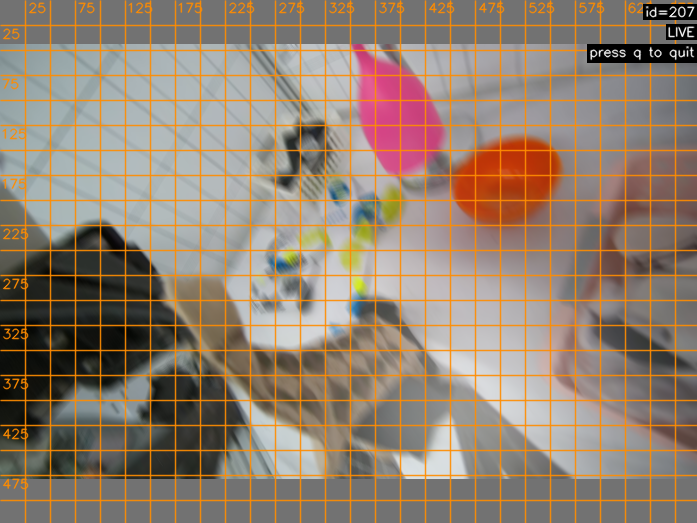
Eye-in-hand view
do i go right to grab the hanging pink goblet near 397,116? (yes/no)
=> yes
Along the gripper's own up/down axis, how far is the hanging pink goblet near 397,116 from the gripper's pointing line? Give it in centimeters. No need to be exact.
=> 10 cm up
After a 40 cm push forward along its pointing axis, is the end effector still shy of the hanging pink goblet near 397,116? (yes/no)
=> no
